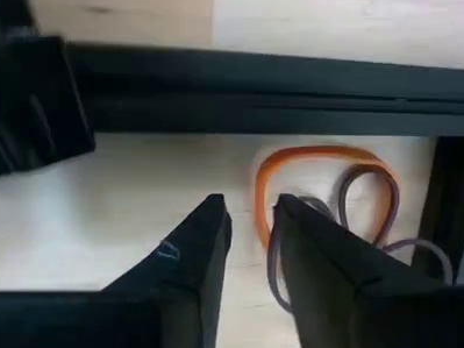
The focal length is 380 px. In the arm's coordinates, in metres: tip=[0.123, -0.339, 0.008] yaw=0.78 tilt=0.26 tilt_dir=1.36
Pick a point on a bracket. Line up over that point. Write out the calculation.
Bracket: pixel (15, 105)
Where the gripper would land: (248, 200)
Offset right in the image ~ -0.057 m
Offset up in the image ~ 0.034 m
Image right, in the arm's axes = (cos(yaw), sin(yaw)) = (cos(0.78), sin(0.78)) = (0.711, 0.703)
Image up, in the arm's axes = (-sin(yaw), cos(yaw)) = (-0.703, 0.711)
Move = offset right * image right + offset up * image up = -0.057 * (0.711, 0.703) + 0.034 * (-0.703, 0.711) = (-0.064, -0.016) m
New position = tip + move = (0.123, -0.339) + (-0.064, -0.016) = (0.059, -0.355) m
Length of the move = sqrt((-0.064)**2 + (-0.016)**2) = 0.066 m
Already lined up (within 0.02 m)? 0.066 >= 0.02, so no
